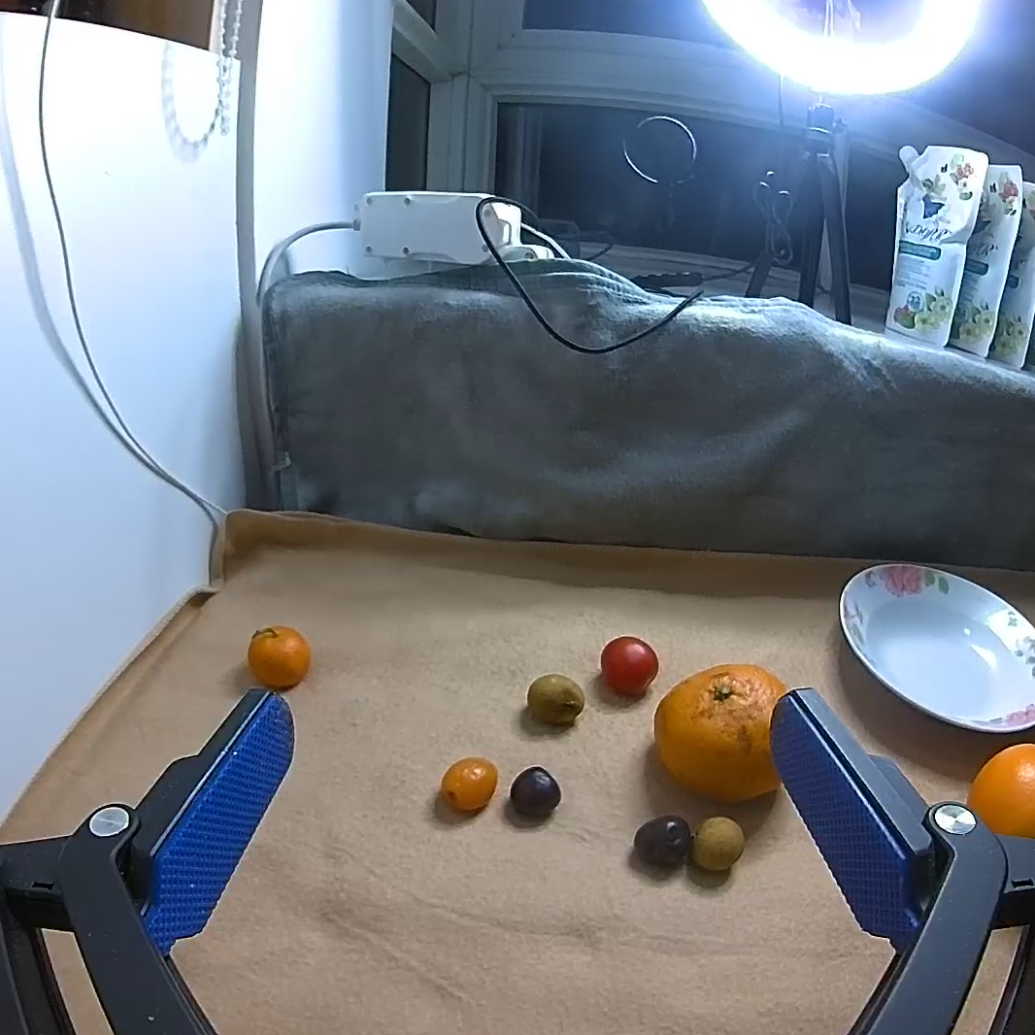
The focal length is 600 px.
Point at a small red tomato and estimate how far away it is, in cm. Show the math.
Position in the image: (629, 664)
Edge pixels: (601, 653), (655, 680)
Size in pixels = √((655 - 601)² + (680 - 653)²) = 60 px
Actual size ≈ 3.4 cm
Depth = focal length · actual size / size in pixels = 600 · 3.4 / 60 = 34.0 cm
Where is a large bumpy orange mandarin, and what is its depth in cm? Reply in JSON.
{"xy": [717, 732], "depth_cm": 24.7}
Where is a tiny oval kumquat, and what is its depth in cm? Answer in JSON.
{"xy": [469, 785], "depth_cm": 25.3}
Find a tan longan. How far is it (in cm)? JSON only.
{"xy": [715, 844], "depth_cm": 22.2}
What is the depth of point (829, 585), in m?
0.41
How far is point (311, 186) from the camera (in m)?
0.45
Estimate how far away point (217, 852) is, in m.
0.07
